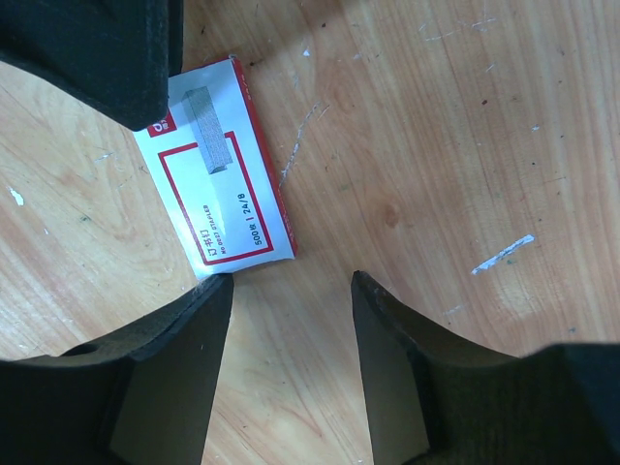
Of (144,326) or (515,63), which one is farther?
(515,63)

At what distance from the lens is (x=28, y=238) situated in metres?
0.148

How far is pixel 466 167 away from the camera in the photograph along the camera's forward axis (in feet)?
0.439

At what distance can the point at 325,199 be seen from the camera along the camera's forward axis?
0.457 feet

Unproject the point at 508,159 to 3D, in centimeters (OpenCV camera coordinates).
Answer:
(7.1, -2.5, 13.2)

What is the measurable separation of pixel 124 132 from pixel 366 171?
0.086 m

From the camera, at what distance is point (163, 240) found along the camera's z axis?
0.147 metres

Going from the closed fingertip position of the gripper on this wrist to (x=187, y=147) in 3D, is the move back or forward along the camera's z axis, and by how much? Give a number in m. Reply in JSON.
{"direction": "back", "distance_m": 0.028}

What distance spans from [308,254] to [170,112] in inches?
2.76

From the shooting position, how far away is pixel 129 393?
0.064 m

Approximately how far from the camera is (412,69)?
122 mm

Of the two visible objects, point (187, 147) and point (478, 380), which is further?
point (187, 147)

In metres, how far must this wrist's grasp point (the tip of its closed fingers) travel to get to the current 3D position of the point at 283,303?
0.014

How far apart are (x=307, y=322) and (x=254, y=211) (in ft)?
0.192

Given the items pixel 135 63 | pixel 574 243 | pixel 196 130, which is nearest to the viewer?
pixel 135 63

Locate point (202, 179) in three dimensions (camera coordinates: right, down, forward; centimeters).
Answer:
(-3.4, -1.7, 12.4)

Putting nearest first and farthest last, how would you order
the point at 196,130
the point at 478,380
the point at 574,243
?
the point at 478,380 → the point at 196,130 → the point at 574,243

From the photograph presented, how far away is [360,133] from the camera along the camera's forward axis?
0.130 meters

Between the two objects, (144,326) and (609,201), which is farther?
(609,201)

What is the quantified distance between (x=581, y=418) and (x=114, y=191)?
147mm

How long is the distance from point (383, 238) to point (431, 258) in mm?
21

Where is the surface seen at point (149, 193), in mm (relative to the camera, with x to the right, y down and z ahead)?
(-59, -14, 140)

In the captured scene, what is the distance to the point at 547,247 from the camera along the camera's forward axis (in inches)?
5.71

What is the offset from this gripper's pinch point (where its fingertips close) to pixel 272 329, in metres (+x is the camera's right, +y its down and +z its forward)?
(-0.008, 0.023, 0.013)

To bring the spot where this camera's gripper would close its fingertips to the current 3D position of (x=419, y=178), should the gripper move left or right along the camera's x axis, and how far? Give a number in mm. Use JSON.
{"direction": "right", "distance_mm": 47}

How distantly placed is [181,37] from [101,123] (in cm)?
4.8

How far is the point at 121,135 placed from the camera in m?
0.132
